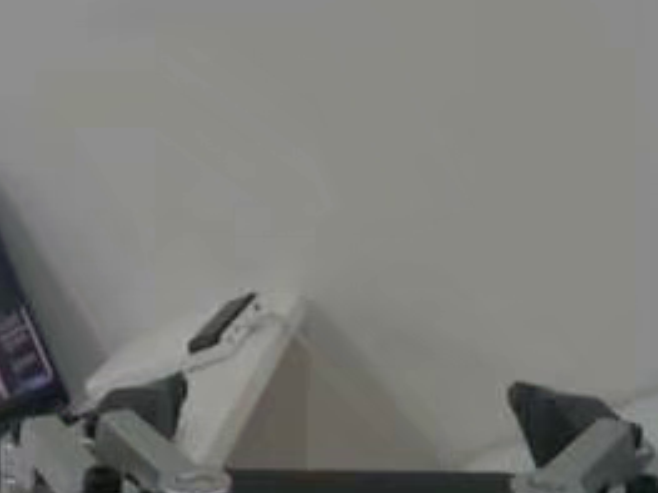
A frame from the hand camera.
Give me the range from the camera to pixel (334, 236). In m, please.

0.730 m.

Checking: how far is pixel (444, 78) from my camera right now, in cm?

66.5 cm.

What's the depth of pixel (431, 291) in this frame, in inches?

28.4 in.

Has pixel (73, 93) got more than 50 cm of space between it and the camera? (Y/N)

Y.

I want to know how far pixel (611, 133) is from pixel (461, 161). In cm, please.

11.9 cm.

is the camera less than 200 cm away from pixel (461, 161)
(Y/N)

Y.

